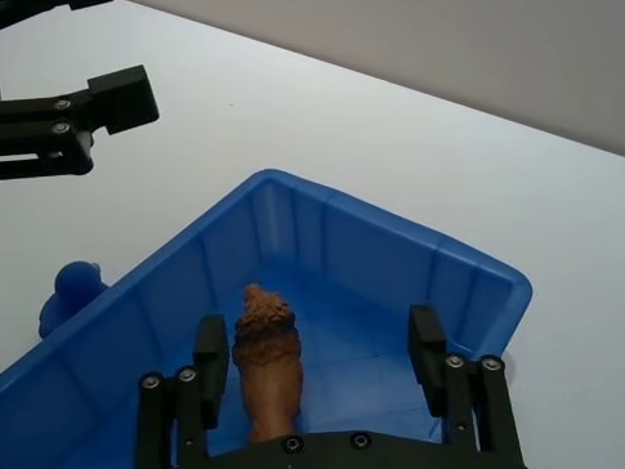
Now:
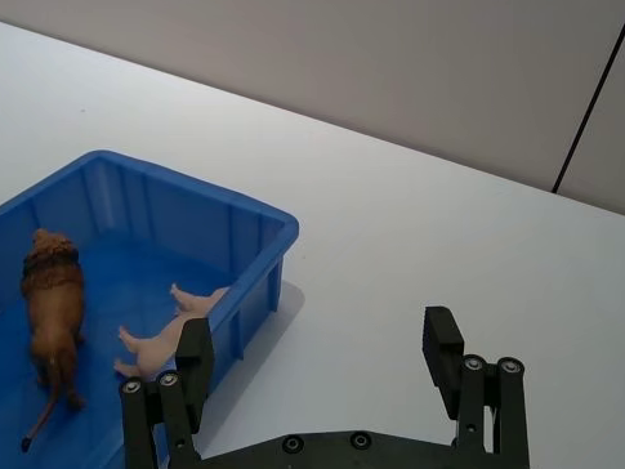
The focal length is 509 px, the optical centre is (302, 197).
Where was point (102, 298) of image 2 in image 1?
hidden
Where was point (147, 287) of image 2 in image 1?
[323, 335]
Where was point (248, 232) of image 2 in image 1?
[454, 283]
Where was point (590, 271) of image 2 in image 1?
out of view
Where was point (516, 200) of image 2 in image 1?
out of view
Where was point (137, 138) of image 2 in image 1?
[291, 138]
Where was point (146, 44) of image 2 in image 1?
[292, 26]
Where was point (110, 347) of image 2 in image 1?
hidden
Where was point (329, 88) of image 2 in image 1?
[514, 79]
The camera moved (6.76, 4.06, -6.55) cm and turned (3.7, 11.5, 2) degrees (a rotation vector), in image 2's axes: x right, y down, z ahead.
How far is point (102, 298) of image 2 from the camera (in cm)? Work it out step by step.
In image 1: hidden, so can't triangulate
Depth by eye ≈ 36.1 cm
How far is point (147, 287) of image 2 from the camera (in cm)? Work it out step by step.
In image 1: (323, 335)
Lens distortion: small
Without the rotation = (323, 335) rotated by (-3.7, -11.5, -2) degrees = (225, 374)
Parallax in y = 374 − 287 = 87 px
Pixels from centre = 374 − 197 = 177 px
Depth = (focal length × move down − pixels from centre × move ahead) ÷ parallax = (509 × 4.06 − 177 × (-6.55)) ÷ 87 = (2066.54 − (-1159.35)) ÷ 87 = 3225.89 ÷ 87 = 37.1 cm
